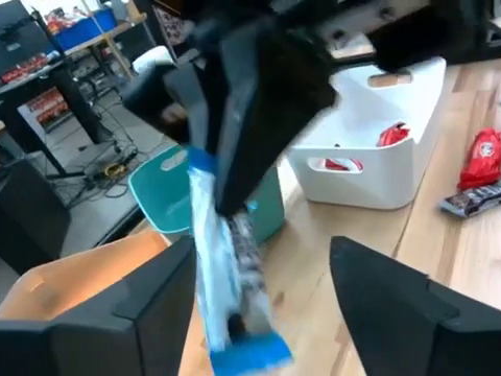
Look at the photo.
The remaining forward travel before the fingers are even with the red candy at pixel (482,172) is 20.3 centimetres.
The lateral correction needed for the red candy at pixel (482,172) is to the right.
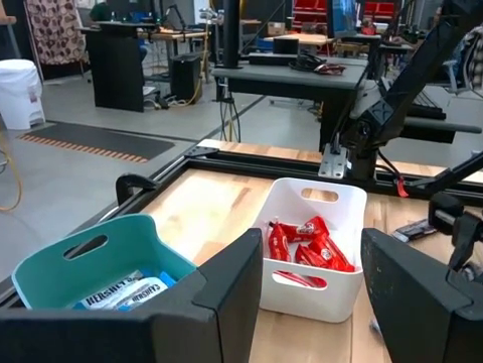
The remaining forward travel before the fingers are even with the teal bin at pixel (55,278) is 19.2 centimetres.
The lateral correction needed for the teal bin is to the left.
